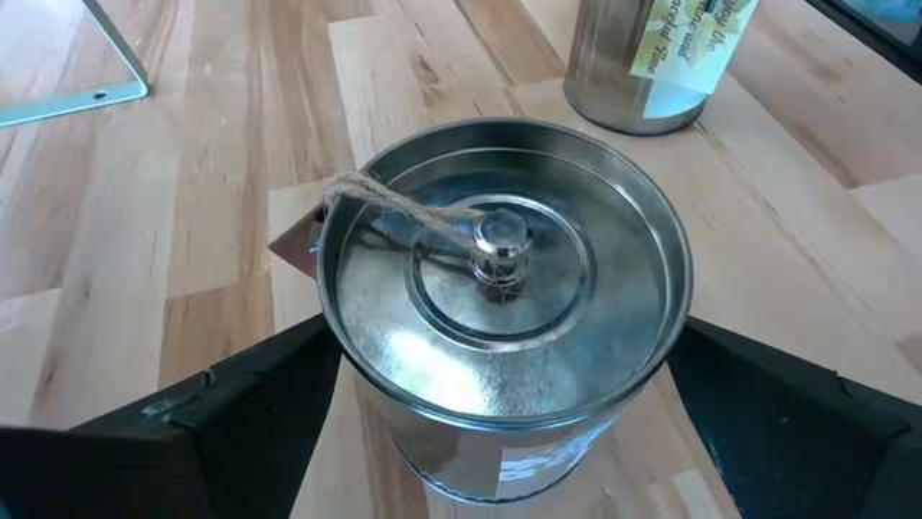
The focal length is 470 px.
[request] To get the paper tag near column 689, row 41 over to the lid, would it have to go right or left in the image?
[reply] left
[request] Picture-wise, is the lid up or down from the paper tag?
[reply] down
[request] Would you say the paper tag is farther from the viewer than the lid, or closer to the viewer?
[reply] farther
